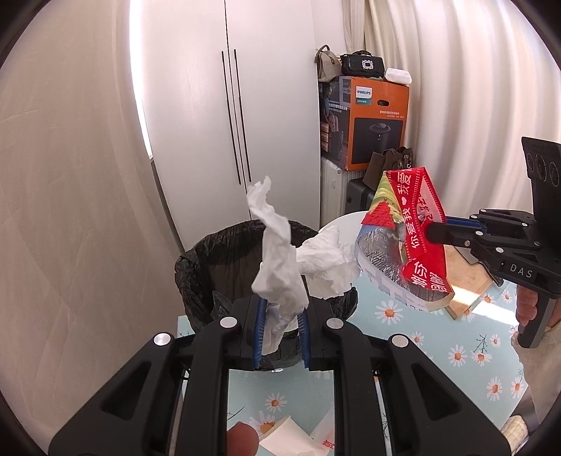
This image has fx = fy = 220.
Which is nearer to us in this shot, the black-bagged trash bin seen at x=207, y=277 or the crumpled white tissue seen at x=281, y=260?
The crumpled white tissue.
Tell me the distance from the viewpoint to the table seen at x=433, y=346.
0.312 m.
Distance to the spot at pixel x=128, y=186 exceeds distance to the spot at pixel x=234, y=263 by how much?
0.260 m.
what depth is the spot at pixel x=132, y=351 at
0.429 m.
